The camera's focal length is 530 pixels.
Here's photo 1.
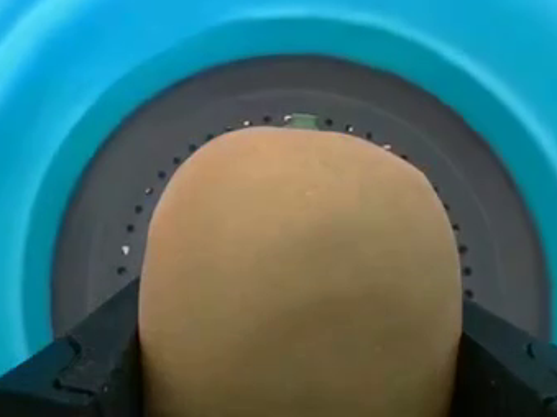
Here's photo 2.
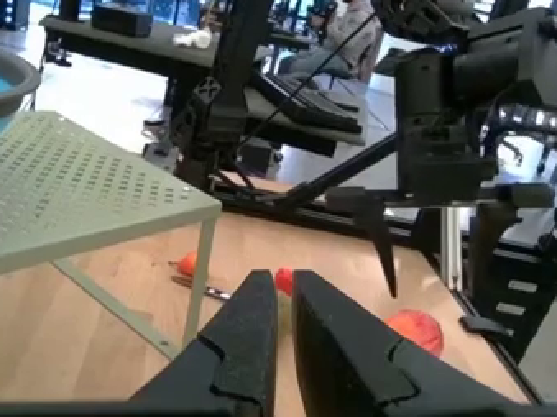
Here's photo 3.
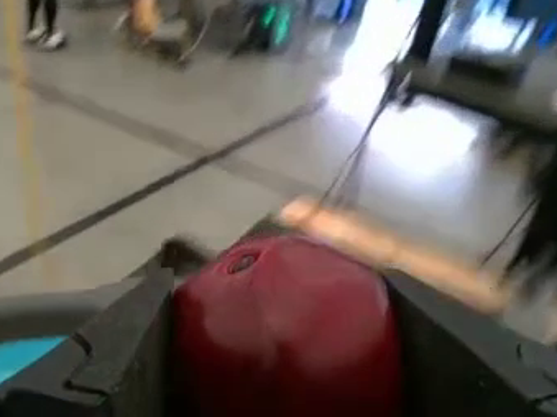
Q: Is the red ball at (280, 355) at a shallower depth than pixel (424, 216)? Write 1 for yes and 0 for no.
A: 1
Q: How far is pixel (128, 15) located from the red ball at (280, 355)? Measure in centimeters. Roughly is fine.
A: Looks like 521 cm.
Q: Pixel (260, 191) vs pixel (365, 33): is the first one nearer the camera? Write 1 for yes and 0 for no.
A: 1
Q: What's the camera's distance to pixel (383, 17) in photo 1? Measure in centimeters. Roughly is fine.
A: Estimated at 14 cm.
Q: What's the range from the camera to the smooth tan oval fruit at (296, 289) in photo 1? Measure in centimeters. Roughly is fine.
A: Around 6 cm.
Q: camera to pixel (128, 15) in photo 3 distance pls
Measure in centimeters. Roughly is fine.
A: Estimated at 476 cm.
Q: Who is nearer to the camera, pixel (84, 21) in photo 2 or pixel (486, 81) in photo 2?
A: Pixel (486, 81) in photo 2 is nearer.
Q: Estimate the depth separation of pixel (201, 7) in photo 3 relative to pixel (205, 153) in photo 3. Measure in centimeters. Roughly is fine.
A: Roughly 168 cm.
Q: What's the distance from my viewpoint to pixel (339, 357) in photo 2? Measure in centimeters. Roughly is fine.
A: Roughly 7 cm.
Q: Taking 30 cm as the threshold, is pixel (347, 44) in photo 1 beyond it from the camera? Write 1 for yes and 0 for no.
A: 0
